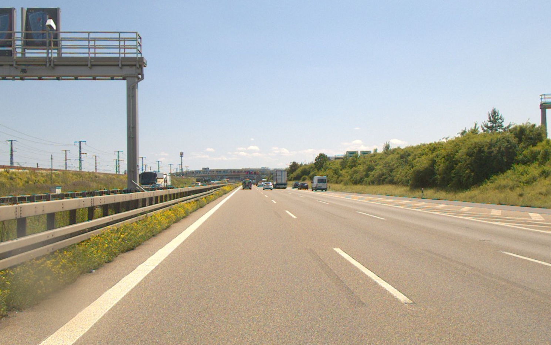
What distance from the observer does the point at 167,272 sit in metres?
9.72

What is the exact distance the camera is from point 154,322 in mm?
6292

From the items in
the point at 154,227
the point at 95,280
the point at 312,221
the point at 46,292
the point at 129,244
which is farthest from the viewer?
the point at 312,221

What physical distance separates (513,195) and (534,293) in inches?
1595

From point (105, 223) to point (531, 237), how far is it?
1069 centimetres

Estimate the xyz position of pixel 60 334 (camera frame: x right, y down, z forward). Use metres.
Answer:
(-2.18, 1.57, 5.98)

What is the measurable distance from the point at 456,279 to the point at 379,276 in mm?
1180

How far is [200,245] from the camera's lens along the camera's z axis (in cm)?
1387

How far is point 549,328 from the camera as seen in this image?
6.24 m

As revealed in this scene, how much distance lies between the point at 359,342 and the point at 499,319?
6.42 feet

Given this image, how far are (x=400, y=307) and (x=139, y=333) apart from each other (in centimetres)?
315

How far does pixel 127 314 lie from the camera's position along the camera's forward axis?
6.66m

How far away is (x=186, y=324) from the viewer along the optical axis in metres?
6.25

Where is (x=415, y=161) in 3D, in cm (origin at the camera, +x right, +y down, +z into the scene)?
(1802, -132, 7724)

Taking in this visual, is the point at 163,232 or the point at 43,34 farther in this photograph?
the point at 43,34

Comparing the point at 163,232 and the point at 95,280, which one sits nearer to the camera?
the point at 95,280

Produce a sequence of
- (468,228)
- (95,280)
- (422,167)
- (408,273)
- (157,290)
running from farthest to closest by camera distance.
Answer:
1. (422,167)
2. (468,228)
3. (408,273)
4. (95,280)
5. (157,290)

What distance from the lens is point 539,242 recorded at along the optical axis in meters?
15.2

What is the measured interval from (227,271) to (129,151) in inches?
615

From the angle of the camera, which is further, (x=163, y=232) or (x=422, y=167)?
(x=422, y=167)

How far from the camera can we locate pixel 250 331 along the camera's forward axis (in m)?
6.01

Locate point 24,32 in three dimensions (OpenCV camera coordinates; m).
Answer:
(-10.19, -5.42, 24.01)

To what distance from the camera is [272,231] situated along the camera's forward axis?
1768cm
